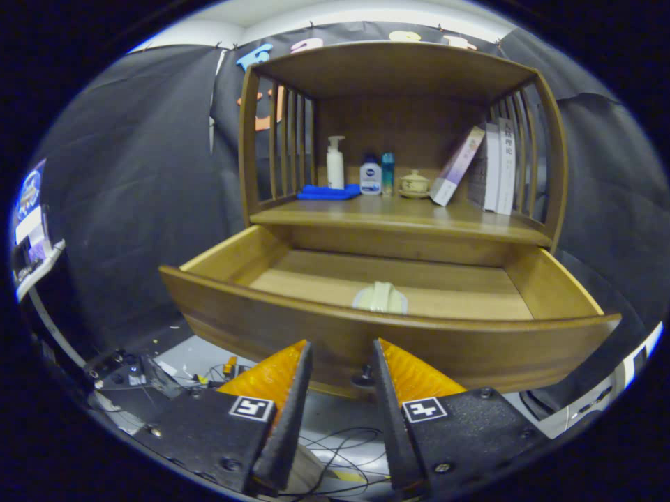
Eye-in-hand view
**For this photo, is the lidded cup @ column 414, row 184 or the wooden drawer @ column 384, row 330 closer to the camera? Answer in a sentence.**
Measured from the camera, the closer of the lidded cup @ column 414, row 184 and the wooden drawer @ column 384, row 330 is the wooden drawer.

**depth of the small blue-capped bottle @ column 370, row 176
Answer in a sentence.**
From where the picture was taken, the small blue-capped bottle @ column 370, row 176 is about 59.3 centimetres away.

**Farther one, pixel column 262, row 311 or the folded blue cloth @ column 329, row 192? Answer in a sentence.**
In this photo, of pixel column 262, row 311 and the folded blue cloth @ column 329, row 192, the more distant one is the folded blue cloth @ column 329, row 192.

